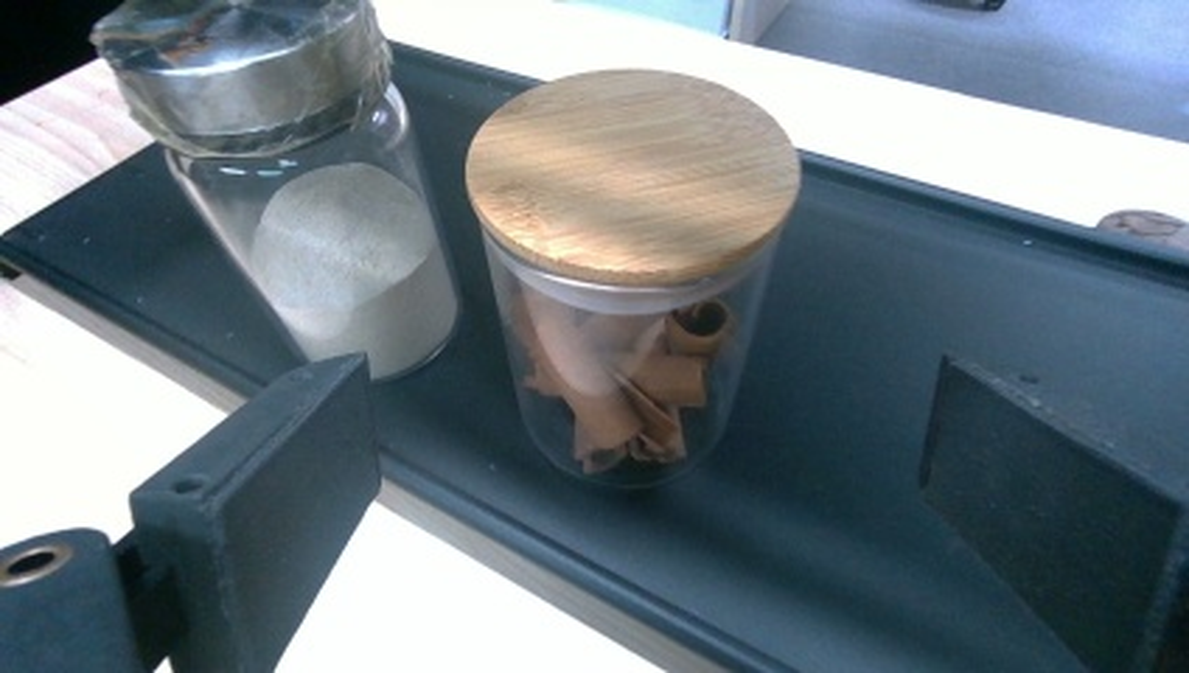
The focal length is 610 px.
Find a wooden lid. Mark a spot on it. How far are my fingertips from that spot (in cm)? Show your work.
Where the fingertips would meet: pixel (641, 371), depth ~ 11.2 cm
Wooden lid: pixel (632, 166), depth ~ 12.3 cm
Forward = object depth - fingertip depth = 12.3 - 11.2 = 1.1 cm
Right of the fingertips ~ -0.1 cm
Down from the fingertips ~ -4.1 cm
Total distance = sqrt(forward**2 + right**2 + down**2) = sqrt(1.1**2 + (-0.1)**2 + (-4.1)**2) = 4.2 cm
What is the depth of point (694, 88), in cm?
14.1
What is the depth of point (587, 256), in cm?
10.8
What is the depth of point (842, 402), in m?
0.188
